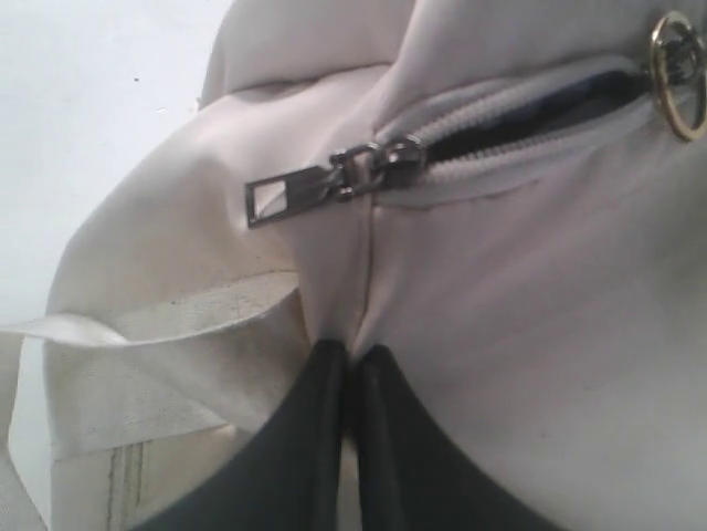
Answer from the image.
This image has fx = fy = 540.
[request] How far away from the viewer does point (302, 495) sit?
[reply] approx. 2.6 in
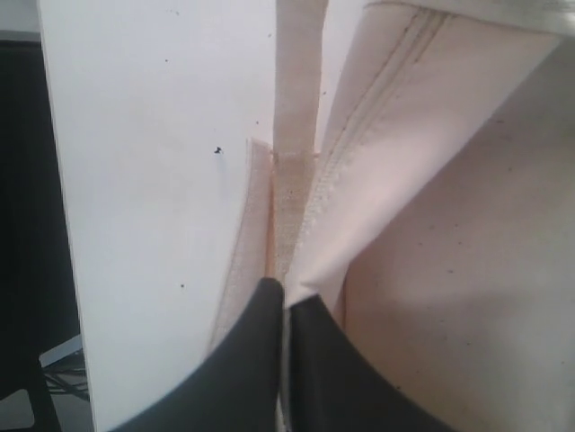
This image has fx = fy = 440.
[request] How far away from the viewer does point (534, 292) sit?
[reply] approx. 6.6 in
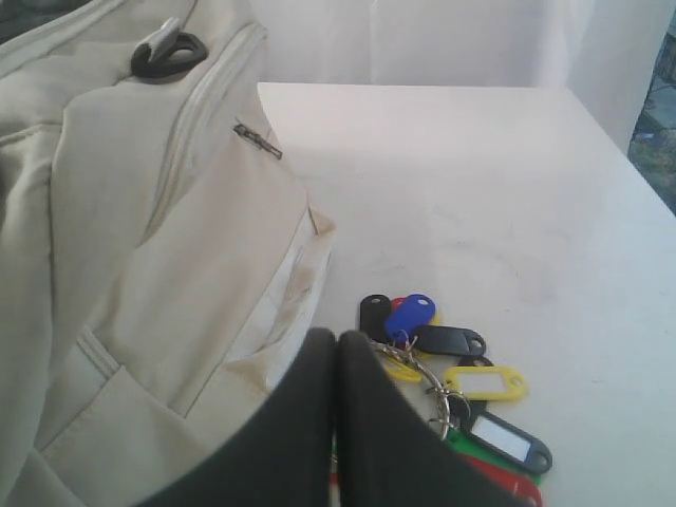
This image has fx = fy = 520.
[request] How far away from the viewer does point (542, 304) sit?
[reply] approx. 14.3 in
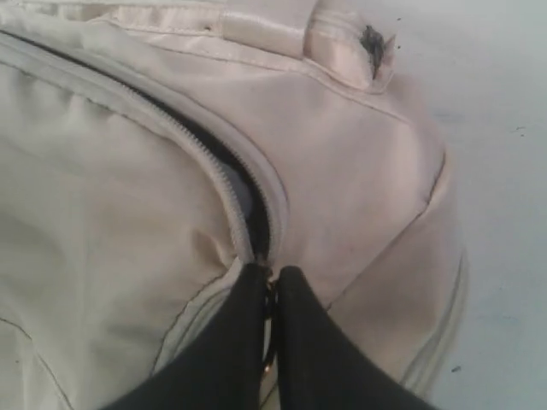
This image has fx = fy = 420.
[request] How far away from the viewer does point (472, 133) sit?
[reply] approx. 12.5 in
